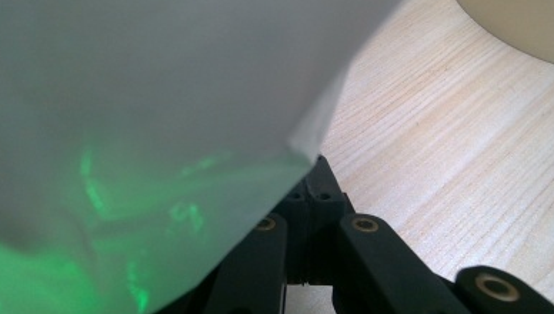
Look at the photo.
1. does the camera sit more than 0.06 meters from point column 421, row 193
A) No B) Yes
B) Yes
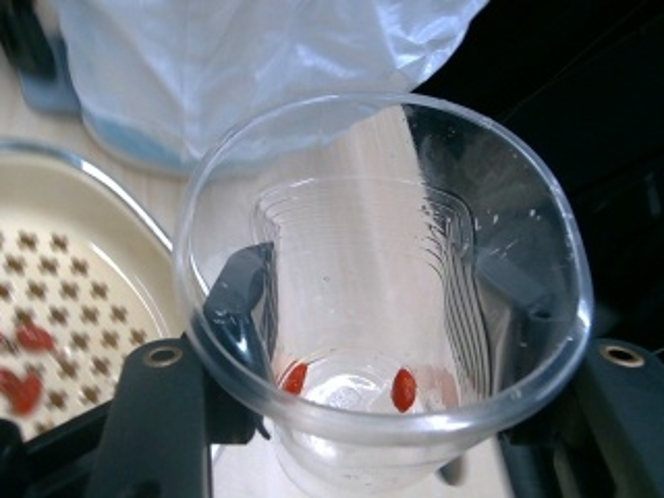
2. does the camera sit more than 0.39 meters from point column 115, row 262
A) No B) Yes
A) No
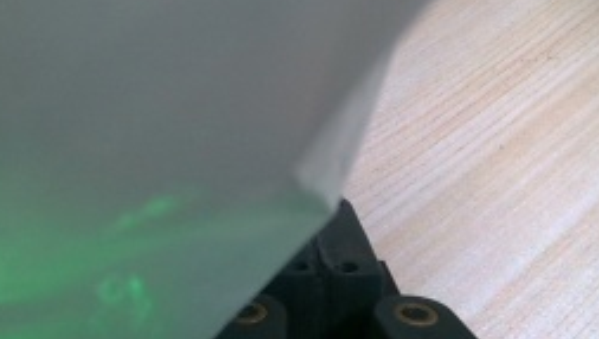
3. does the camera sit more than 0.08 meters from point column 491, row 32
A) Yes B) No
A) Yes
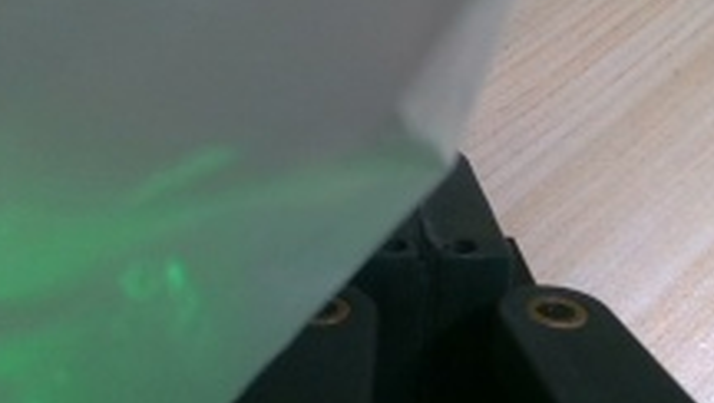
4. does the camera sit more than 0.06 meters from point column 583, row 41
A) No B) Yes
B) Yes
